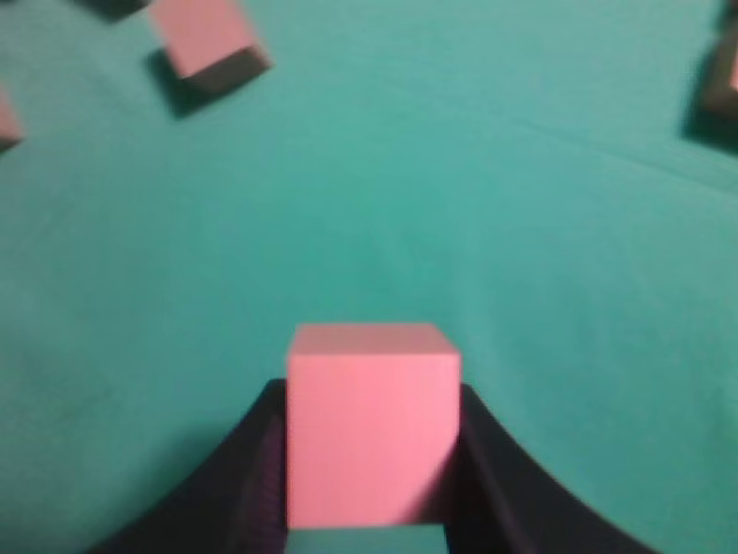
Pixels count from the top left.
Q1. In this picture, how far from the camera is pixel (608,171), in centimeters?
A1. 23.7 centimeters

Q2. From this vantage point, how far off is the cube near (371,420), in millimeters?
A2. 95 millimeters

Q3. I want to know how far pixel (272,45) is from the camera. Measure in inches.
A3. 9.6 inches

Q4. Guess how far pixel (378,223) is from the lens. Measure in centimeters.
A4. 24.5 centimeters

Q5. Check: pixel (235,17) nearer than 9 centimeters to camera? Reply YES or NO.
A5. NO

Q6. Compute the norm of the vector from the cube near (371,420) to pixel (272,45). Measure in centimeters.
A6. 19.5 centimeters

